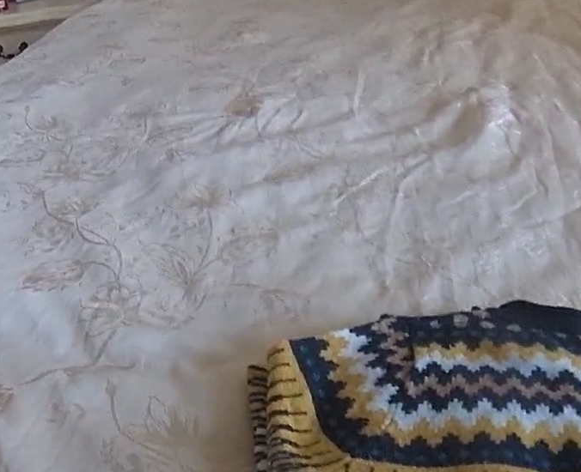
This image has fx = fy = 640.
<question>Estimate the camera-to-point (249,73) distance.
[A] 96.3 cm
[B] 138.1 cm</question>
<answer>[A] 96.3 cm</answer>
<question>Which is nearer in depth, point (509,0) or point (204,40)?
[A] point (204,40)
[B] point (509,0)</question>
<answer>[A] point (204,40)</answer>
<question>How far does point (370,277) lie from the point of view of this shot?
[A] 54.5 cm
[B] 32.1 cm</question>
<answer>[A] 54.5 cm</answer>
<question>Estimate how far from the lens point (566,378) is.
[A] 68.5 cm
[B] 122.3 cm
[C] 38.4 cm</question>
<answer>[C] 38.4 cm</answer>
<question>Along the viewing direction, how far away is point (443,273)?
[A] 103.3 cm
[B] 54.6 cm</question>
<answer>[B] 54.6 cm</answer>
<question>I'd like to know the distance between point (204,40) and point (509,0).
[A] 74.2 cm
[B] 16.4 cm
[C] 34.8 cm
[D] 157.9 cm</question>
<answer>[A] 74.2 cm</answer>
